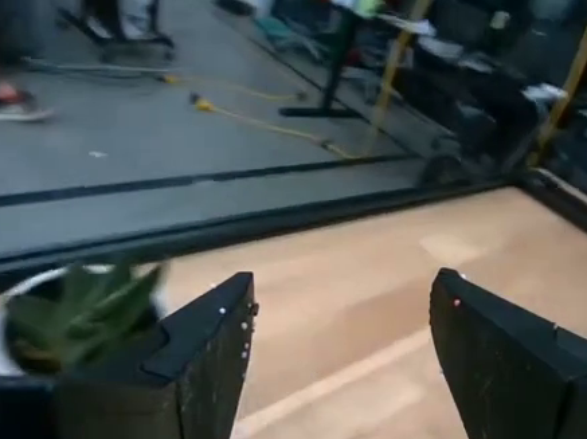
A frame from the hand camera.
Q1. Estimate how far from the lens the small potted plant is. I need it in inches.
A1. 7.3 inches, roughly.

Q2. The small potted plant — how much sideways and how much up or down to line up? I need it in inches.
A2. 4.1 inches left and 1.8 inches down should do it.

